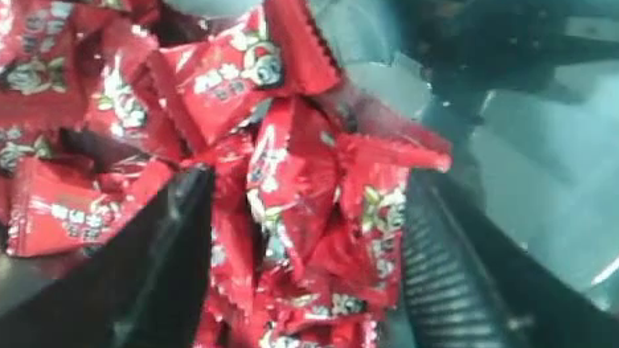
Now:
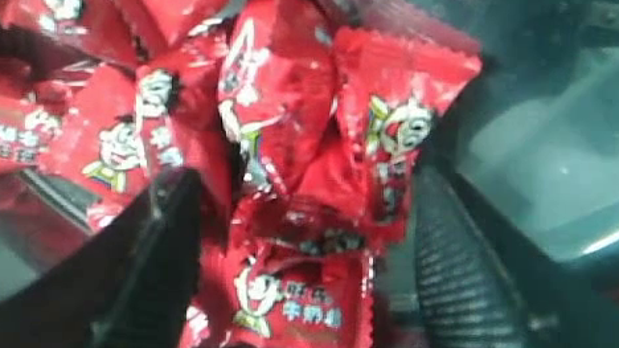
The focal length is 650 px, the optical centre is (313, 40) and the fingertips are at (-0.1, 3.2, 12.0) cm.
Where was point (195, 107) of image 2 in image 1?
[226, 193]
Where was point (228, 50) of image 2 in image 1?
[253, 149]
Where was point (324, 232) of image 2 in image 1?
[332, 298]
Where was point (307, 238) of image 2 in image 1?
[319, 304]
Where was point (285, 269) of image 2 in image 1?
[301, 330]
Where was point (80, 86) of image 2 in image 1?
[135, 177]
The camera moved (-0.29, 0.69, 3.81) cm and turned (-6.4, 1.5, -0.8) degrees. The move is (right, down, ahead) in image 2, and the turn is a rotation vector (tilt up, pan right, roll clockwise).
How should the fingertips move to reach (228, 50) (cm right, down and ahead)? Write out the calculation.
In image 1: (253, 149)
Lens distortion: small
Without the rotation = (253, 149) rotated by (6.4, -1.5, 0.8) degrees = (236, 75)
Parallax in y = 75 - 50 = 25 px
Pixels from centre = 75 - 40 = 35 px
Depth = (focal length · move down - pixels from centre · move ahead) / parallax = (650 · 0.69 - 35 · 3.81) / 25 = (448.5 - 133.35) / 25 = 315.15 / 25 = 12.6 cm
Right of the camera = (x - centre x) · depth / focal length = (228 - 313) · 12.6 / 650 = -1.6 cm
Down from the camera = (y - centre y) · depth / focal length = (50 - 40) · 12.6 / 650 = 0.2 cm
From the fingertips = (right, down, depth) - fingertips = (-1.6, 0.2, 12.6) - (-0.1, 3.2, 12.0) = (-1.5, -3.0, 0.6) cm
Would the fingertips close on that exact spot? no
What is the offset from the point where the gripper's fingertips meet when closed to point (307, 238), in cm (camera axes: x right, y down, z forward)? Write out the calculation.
In image 1: (319, 304)
Lens distortion: small, but the parallax is too slight for a reliable depth
Depth by eye ≈ 13.0 cm
Right of the camera = (x - centre x) · depth / focal length = (307 - 313) · 13.0 / 650 = -0.1 cm
Down from the camera = (y - centre y) · depth / focal length = (238 - 40) · 13.0 / 650 = 4.0 cm
From the fingertips = (right, down, depth) - fingertips = (-0.1, 4.0, 13.0) - (-0.1, 3.2, 12.0) = (0.0, 0.8, 1.0) cm
Would the fingertips close on that exact spot? maybe
